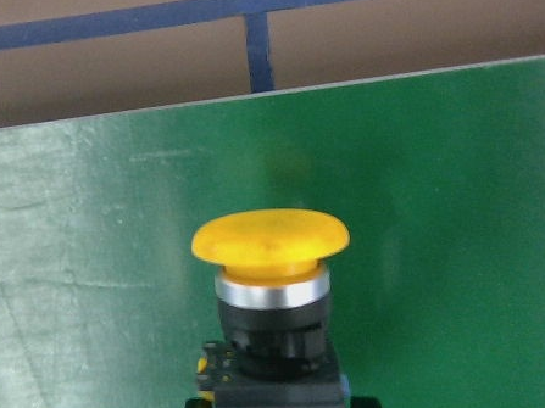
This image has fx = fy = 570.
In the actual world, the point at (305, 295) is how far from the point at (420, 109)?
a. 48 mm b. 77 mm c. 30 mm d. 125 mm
b

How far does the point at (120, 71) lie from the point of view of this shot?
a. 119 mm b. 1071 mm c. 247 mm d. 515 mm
c

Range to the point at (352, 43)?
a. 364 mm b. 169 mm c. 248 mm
c

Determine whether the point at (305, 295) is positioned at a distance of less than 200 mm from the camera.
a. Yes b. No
a

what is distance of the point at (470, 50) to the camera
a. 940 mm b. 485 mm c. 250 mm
c

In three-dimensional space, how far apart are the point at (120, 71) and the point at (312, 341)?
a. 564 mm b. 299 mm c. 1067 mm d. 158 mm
d

